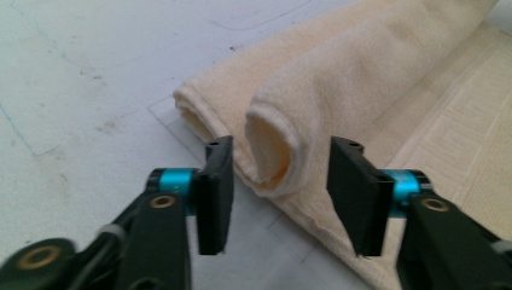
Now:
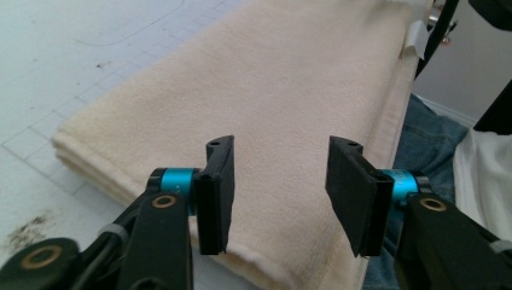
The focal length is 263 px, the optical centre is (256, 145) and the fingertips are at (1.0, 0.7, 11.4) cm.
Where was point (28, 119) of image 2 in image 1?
[169, 87]
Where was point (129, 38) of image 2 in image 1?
[260, 26]
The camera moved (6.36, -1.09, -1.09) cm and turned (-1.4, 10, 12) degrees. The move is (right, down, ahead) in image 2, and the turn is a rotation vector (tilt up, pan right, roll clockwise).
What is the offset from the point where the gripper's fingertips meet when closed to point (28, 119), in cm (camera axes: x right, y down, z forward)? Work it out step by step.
Match in image 1: (169, 87)
Lens distortion: small
With the camera's turn undone = (169, 87) rotated by (1.4, -10, -12) degrees = (102, 101)
Disparity in x = 102 - 28 = 74 px
Pixels from centre = 102 - 256 = -154 px
Depth = (focal length * move right - pixels from centre * move ahead) / disparity = (263 * 6.36 - (-154) * (-1.09)) / 74 = (1672.68 - 167.86) / 74 = 1504.82 / 74 = 20.3 cm
Right of the camera ≈ -17.8 cm
Down from the camera ≈ -2.0 cm
From the fingertips = (right, down, depth) - fingertips = (-17.8, -2.0, 20.3) - (1.0, 0.7, 11.4) = (-18.8, -2.7, 8.9) cm
Between the fingers? no
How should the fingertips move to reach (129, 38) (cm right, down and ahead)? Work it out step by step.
Match in image 1: (260, 26)
Lens distortion: small
With the camera's turn undone = (260, 26) rotated by (1.4, -10, -12) degrees = (187, 22)
Disparity in x = 187 - 129 = 58 px
Pixels from centre = 187 - 256 = -69 px
Depth = (focal length * move right - pixels from centre * move ahead) / disparity = (263 * 6.36 - (-69) * (-1.09)) / 58 = (1672.68 - 75.21) / 58 = 1597.47 / 58 = 27.5 cm
Right of the camera ≈ -13.3 cm
Down from the camera ≈ -11.3 cm
From the fingertips = (right, down, depth) - fingertips = (-13.3, -11.3, 27.5) - (1.0, 0.7, 11.4) = (-14.3, -12.0, 16.1) cm
Between the fingers? no
